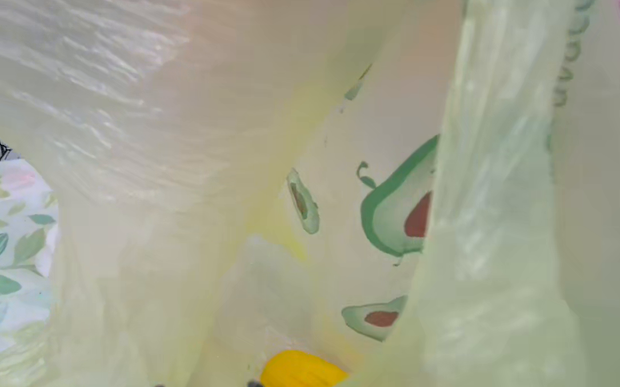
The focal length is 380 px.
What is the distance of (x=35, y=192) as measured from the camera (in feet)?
1.237

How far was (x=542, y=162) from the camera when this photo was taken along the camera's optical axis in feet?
0.301

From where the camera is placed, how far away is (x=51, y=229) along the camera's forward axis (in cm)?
34.8

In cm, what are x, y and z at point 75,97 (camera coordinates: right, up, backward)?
(-6.5, 2.5, -9.4)

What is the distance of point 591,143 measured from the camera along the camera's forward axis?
0.396ft

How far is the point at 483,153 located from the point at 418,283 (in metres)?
0.028

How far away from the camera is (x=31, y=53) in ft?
0.277

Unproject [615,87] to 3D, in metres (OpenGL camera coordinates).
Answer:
(0.072, 0.025, -0.118)

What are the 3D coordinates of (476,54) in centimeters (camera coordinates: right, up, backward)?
(3.1, 2.6, -8.7)

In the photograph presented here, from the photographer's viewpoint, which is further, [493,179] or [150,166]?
[150,166]

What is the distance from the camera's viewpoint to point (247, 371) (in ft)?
0.961

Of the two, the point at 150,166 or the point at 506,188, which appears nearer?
the point at 506,188

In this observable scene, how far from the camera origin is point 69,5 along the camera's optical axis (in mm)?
83

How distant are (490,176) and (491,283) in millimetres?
21

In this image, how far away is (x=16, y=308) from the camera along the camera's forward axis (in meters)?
0.275

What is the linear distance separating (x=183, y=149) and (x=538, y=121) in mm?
89

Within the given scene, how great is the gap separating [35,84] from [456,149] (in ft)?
0.338

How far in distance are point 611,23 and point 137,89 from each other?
4.65 inches

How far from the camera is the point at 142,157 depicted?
0.113 m
